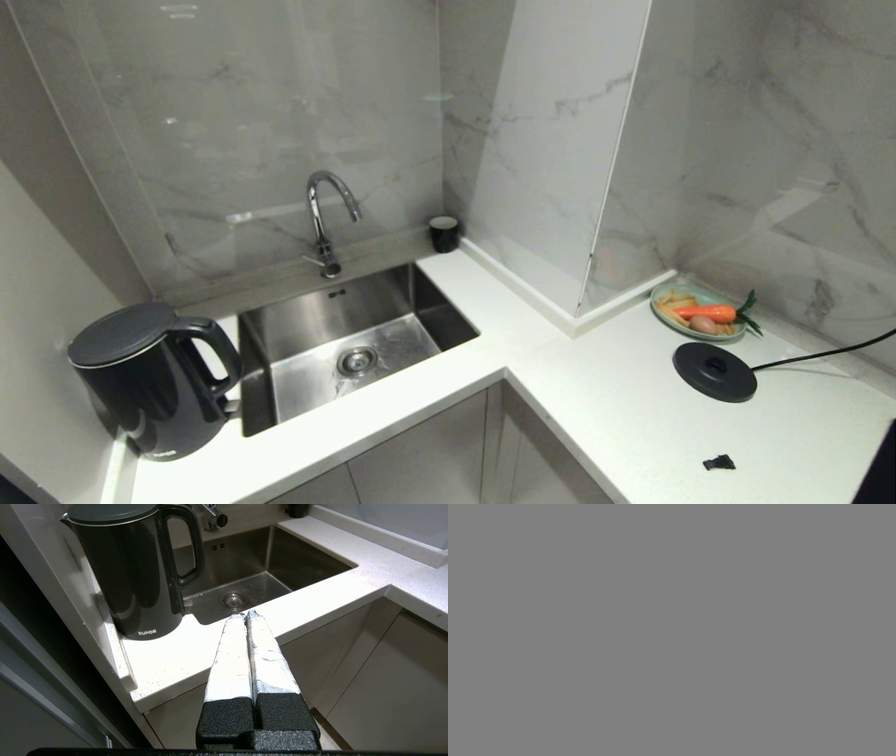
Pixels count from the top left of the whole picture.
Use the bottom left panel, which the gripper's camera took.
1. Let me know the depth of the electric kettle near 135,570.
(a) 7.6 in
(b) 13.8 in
(b)
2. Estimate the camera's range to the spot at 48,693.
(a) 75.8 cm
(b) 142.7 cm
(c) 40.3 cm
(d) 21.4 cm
(d)
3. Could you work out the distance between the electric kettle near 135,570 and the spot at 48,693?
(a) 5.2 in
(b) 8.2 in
(b)
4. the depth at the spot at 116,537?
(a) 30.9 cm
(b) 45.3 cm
(a)
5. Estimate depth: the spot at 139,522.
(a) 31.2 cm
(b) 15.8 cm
(a)
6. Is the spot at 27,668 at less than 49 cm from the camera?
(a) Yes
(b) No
(a)
